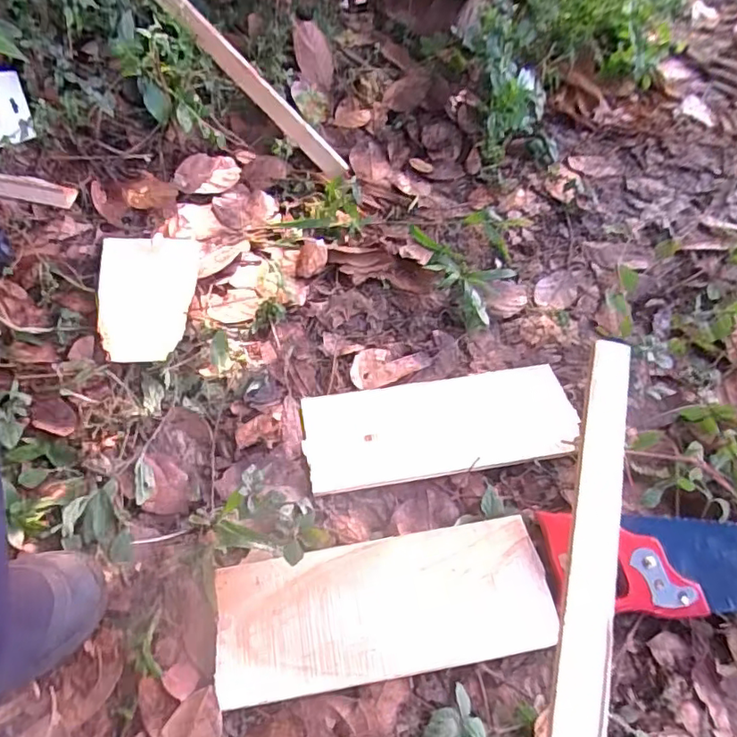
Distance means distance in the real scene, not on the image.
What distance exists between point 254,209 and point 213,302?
0.653ft

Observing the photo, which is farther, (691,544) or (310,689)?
(691,544)

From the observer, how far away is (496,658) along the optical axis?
20.38 inches

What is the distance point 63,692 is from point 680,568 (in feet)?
1.850

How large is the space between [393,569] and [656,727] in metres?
0.252

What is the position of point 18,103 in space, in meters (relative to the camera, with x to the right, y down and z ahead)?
(-0.499, -0.378, 0.817)

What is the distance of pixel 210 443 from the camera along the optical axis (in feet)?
2.130

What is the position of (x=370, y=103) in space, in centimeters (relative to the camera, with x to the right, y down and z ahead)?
(0.4, -49.2, 106.2)

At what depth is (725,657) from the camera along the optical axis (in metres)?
0.524

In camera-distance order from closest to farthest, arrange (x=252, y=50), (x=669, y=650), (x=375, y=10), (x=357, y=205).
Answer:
(x=669, y=650) → (x=357, y=205) → (x=252, y=50) → (x=375, y=10)

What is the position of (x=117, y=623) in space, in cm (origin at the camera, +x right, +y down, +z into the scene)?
(-22.9, 23.3, 52.4)

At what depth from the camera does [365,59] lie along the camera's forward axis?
3.614ft

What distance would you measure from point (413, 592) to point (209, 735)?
0.682 ft

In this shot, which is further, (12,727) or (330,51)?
(330,51)

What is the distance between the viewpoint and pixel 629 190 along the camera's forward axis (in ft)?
3.168

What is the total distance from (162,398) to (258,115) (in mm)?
543

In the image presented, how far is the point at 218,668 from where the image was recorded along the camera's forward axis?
0.502 metres

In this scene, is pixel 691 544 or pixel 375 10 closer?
pixel 691 544

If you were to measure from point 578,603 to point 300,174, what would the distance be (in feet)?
2.475

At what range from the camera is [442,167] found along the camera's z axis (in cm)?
98.4

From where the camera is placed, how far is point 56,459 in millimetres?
620

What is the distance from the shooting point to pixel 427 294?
31.10 inches

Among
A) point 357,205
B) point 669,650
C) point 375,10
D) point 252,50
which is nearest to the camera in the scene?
point 669,650
